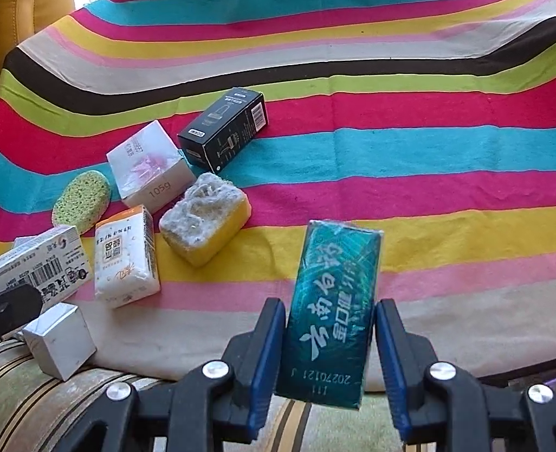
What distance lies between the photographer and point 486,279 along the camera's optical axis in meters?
0.193

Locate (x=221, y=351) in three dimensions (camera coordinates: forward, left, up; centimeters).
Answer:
(20.7, 3.9, -8.2)

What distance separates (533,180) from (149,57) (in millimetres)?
570

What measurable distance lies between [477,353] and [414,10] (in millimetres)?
515

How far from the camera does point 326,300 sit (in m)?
0.113

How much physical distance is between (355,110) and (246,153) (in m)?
0.119

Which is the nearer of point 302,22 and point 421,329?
point 421,329

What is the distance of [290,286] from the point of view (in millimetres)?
223

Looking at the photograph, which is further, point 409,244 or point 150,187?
point 150,187

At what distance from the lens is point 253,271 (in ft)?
0.778

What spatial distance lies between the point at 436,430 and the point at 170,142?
292 mm

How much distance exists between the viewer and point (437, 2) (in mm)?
417

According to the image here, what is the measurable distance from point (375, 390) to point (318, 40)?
45.9 cm

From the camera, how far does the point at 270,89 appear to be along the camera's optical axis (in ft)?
1.227

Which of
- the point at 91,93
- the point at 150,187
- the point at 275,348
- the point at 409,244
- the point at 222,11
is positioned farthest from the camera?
the point at 222,11

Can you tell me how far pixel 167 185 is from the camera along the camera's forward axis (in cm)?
28.0

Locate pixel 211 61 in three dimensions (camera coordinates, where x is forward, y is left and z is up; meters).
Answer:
(0.463, 0.110, 0.249)

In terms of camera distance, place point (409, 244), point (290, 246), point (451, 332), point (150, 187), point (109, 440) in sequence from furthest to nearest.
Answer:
point (150, 187), point (290, 246), point (409, 244), point (451, 332), point (109, 440)

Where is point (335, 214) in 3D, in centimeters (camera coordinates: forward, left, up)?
(25.0, -4.3, 0.9)

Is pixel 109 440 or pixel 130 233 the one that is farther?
pixel 130 233

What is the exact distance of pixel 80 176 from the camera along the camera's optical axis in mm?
331

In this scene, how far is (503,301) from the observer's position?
0.596ft

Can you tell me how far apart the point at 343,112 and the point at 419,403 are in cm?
30.2
